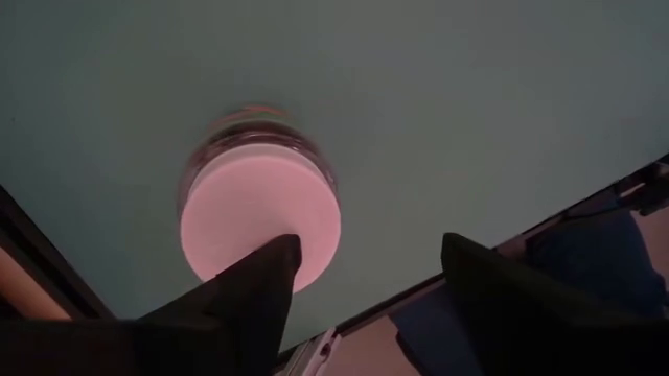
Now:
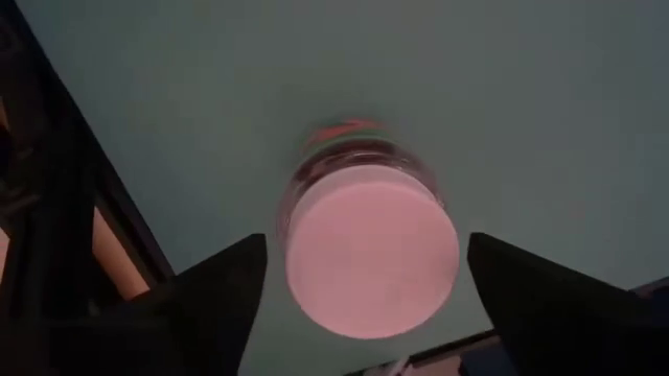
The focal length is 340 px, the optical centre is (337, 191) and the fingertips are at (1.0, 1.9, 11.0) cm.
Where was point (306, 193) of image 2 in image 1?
[201, 171]
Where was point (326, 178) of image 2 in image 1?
[220, 155]
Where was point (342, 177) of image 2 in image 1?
[234, 153]
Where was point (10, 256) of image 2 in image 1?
out of view
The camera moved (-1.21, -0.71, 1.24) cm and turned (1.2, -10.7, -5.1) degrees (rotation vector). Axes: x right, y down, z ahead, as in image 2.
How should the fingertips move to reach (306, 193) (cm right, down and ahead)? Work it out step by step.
Same point in image 1: (201, 171)
Lens distortion: small
Corrected for the turn = (201, 171) rotated by (-1.2, 10.7, 5.1) degrees = (272, 170)
Shift in x = 272 − 306 = -34 px
Pixels from centre = 272 − 337 = -65 px
Depth = (focal length × move right − pixels from centre × move ahead) / shift = (340 × (-1.21) − (-65) × 1.24) / (-34) = (-411.4 − (-80.6)) / (-34) = -330.8 / (-34) = 9.7 cm
Right of the camera = (x − centre x) × depth / focal length = (306 − 337) × 9.7 / 340 = -0.9 cm
Down from the camera = (y − centre y) × depth / focal length = (193 − 191) × 9.7 / 340 = 0.1 cm
Offset = (right, down, depth) − fingertips = (-0.9, 0.1, 9.7) − (1.0, 1.9, 11.0) = (-1.9, -1.8, -1.3) cm
Between the fingers? no
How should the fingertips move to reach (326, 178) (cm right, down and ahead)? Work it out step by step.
Same point in image 1: (220, 155)
Lens distortion: small
Corrected for the turn = (220, 155) rotated by (-1.2, 10.7, 5.1) degrees = (291, 157)
Shift in x = 291 − 326 = -35 px
Pixels from centre = 291 − 337 = -46 px
Depth = (focal length × move right − pixels from centre × move ahead) / shift = (340 × (-1.21) − (-46) × 1.24) / (-35) = (-411.4 − (-57.04)) / (-35) = -354.36 / (-35) = 10.1 cm
Right of the camera = (x − centre x) × depth / focal length = (326 − 337) × 10.1 / 340 = -0.3 cm
Down from the camera = (y − centre y) × depth / focal length = (178 − 191) × 10.1 / 340 = -0.4 cm
Offset = (right, down, depth) − fingertips = (-0.3, -0.4, 10.1) − (1.0, 1.9, 11.0) = (-1.3, -2.3, -0.9) cm
Between the fingers? no
